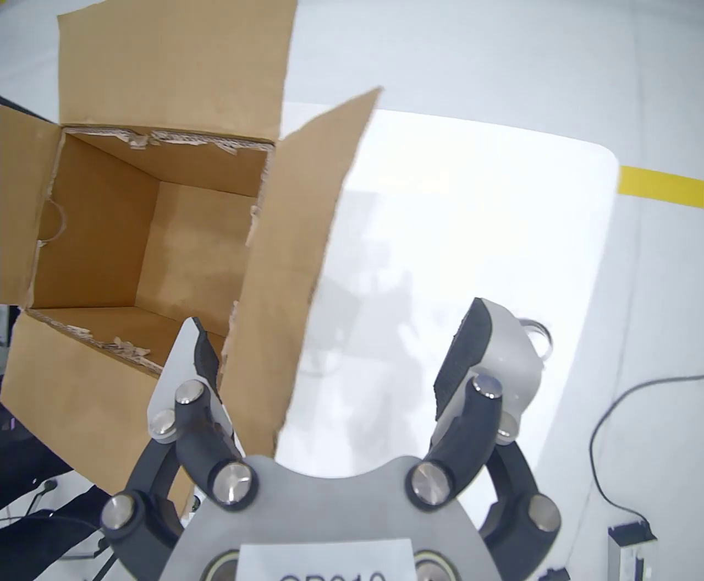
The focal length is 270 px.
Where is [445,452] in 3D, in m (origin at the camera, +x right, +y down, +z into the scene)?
(0.024, 0.039, 0.061)

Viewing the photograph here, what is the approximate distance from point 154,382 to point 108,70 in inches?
12.53

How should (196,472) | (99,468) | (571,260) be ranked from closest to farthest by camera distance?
(196,472), (99,468), (571,260)

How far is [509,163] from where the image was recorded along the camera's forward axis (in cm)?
33.7

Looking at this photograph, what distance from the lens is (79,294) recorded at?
33.6 cm

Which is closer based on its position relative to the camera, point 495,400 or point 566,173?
point 495,400

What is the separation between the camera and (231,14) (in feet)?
0.672

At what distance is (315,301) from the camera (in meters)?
0.387

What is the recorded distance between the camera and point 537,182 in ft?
1.078

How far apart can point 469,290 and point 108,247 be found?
0.497m

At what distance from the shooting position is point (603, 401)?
2.509 ft

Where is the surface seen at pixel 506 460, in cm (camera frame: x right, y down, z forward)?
(4.6, 4.9, 7.3)

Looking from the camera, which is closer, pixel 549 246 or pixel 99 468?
pixel 99 468

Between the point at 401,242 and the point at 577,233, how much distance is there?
0.721 ft

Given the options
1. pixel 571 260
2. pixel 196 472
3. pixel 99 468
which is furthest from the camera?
pixel 571 260

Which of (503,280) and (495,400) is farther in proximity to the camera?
(503,280)

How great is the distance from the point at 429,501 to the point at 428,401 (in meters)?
0.330

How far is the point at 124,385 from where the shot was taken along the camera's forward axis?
24.8 cm

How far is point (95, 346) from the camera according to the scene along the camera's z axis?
265mm

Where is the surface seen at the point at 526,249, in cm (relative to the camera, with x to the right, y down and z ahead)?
(23.3, -4.6, 32.9)

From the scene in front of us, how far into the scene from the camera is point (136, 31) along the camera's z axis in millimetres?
228

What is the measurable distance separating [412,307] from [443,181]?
0.175m

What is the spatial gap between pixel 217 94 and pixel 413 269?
28.6 cm
